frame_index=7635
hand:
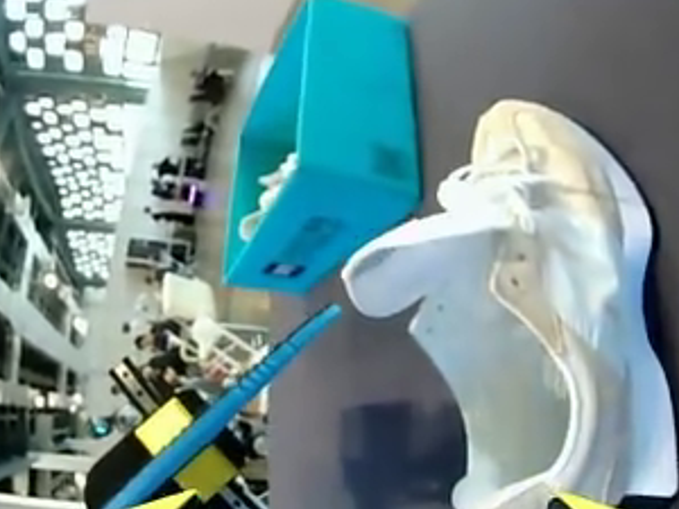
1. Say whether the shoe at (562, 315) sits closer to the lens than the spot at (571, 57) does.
Yes
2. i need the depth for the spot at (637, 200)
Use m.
Approximately 0.25 meters
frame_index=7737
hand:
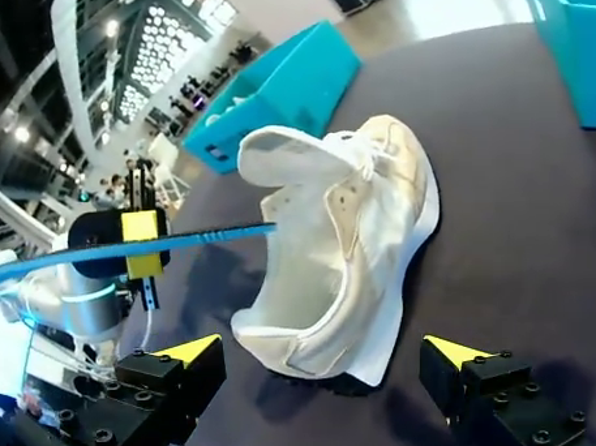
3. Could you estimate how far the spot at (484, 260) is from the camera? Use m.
Approximately 0.19 meters
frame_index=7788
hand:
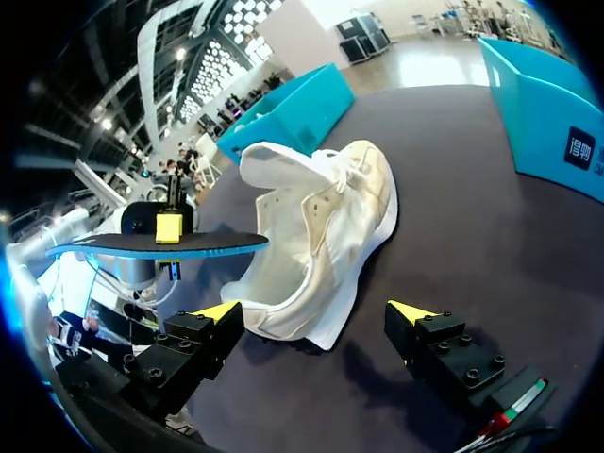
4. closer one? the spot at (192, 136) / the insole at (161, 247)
The insole at (161, 247)
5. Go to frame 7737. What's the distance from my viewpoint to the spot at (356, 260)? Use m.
Approximately 0.17 meters
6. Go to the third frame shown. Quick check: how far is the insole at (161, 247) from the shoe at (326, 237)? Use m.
Approximately 0.13 meters
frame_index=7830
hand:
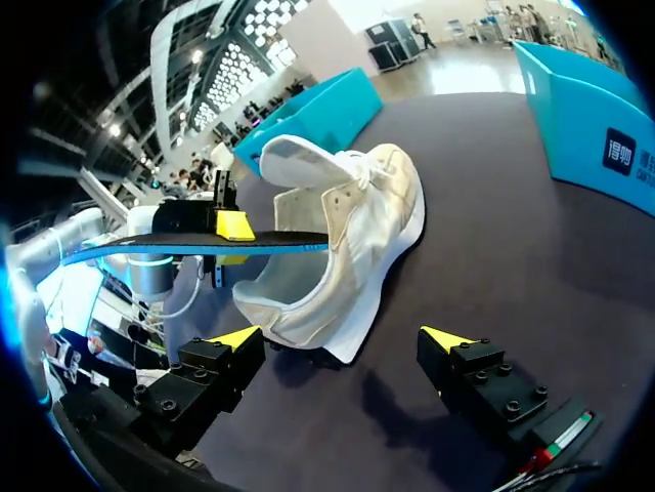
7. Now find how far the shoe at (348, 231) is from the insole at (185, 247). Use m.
Approximately 0.12 meters
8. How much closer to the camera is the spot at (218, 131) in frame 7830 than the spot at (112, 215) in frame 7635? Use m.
1.98 meters
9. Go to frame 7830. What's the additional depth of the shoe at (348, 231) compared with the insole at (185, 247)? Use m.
Approximately 0.06 meters
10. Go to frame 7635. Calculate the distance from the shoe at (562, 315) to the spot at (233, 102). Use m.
Approximately 6.88 meters
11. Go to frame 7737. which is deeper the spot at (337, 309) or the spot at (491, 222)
The spot at (491, 222)
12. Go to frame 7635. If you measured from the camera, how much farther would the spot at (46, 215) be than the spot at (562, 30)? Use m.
Approximately 6.46 meters
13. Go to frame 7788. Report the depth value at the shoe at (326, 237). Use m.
Approximately 0.16 meters
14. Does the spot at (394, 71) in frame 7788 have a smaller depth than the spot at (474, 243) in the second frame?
No
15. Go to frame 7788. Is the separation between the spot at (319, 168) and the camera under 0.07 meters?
No
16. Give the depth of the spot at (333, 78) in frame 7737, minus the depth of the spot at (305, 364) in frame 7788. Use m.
0.29 meters
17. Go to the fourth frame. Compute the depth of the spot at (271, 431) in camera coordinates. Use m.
Approximately 0.19 meters
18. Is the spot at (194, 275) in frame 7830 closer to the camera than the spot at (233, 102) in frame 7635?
Yes
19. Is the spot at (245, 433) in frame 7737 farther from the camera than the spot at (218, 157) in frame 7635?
No
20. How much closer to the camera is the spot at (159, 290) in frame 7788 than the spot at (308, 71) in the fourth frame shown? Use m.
4.21 meters
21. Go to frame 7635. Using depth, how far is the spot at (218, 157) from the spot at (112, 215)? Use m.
Approximately 2.04 meters
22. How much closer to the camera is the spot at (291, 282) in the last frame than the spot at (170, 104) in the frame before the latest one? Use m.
4.11 meters
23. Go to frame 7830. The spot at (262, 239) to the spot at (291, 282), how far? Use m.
Approximately 0.05 meters
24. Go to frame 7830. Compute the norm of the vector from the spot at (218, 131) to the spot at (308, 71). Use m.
Approximately 3.32 meters
